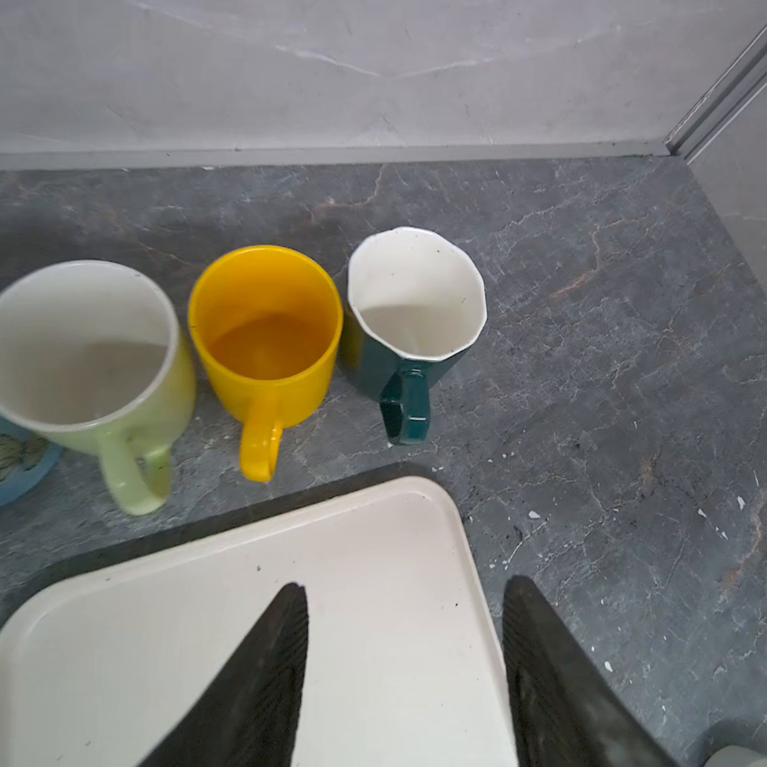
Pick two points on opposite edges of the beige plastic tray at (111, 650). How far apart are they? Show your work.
True size ~ 27.7 cm
Edge pixels: (7, 622), (491, 622)
Size in pixels = 491 - 7 = 484 px
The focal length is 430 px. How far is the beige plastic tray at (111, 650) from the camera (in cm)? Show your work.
Distance from the camera = focal length * true size / size in pixels = 430 * 27.7 / 484 = 24.6 cm
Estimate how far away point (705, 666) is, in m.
0.322
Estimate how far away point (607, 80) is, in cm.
47.9
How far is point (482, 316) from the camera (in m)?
0.254
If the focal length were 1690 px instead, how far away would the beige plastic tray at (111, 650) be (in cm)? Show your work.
Distance from the camera = focal length * true size / size in pixels = 1690 * 27.7 / 484 = 96.7 cm
